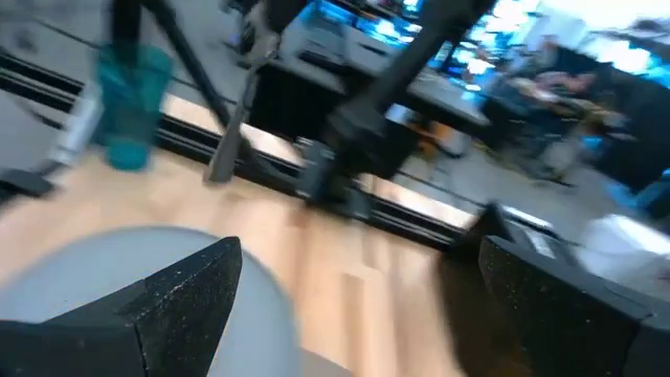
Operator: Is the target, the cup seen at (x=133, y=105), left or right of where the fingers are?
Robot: The answer is left.
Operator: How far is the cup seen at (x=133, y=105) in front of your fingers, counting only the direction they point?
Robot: Something like 354 mm.
